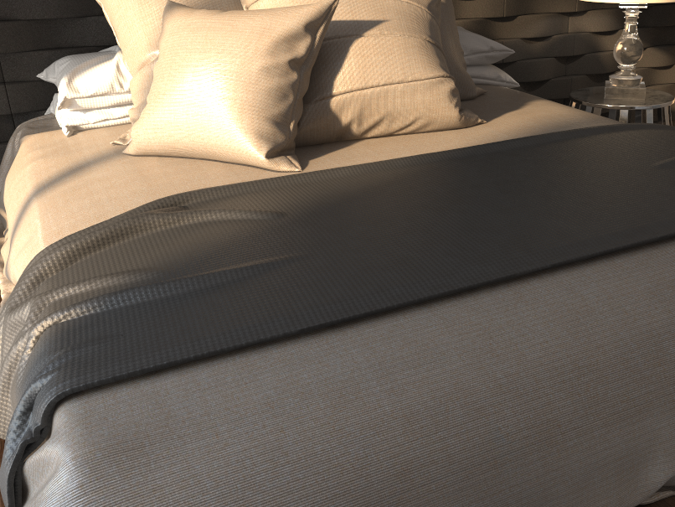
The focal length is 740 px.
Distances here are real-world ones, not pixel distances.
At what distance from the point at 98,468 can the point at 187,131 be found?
3.51ft

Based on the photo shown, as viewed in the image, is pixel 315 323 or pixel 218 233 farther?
pixel 218 233

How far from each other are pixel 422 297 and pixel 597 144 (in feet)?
2.99

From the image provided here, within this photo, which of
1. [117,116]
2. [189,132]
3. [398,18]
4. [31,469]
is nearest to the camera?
[31,469]

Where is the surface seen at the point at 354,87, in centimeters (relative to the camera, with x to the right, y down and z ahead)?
(5, -43, 193)

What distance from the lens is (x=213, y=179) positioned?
1.75 metres

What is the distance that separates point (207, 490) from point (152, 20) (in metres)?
1.57

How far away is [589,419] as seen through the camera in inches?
40.9

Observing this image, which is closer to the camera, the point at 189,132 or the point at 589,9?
the point at 189,132

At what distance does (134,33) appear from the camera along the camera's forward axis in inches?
84.2

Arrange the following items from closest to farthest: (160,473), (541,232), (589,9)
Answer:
(160,473) → (541,232) → (589,9)

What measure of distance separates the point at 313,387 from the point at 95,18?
2.05 m

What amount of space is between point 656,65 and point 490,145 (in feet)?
7.60

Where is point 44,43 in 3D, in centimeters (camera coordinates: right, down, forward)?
(-99, -71, 261)

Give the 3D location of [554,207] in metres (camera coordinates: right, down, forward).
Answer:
(0.43, -0.09, 1.43)

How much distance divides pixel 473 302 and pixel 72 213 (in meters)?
0.97

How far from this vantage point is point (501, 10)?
10.5 feet

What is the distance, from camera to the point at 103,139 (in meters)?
2.19

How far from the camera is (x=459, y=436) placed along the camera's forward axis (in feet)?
3.23

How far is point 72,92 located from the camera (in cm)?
223

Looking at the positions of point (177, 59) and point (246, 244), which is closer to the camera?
point (246, 244)

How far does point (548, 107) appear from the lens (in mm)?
2328

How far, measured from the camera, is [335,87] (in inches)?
76.0
